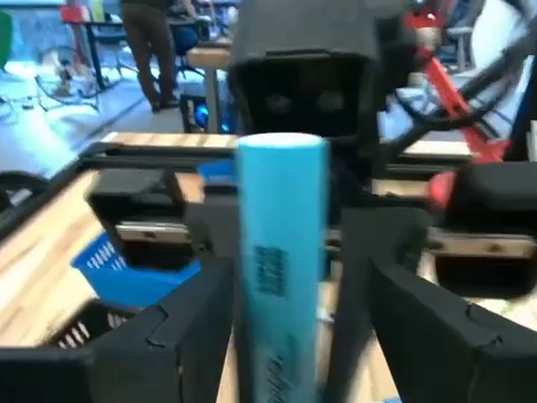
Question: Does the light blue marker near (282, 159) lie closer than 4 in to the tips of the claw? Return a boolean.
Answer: true

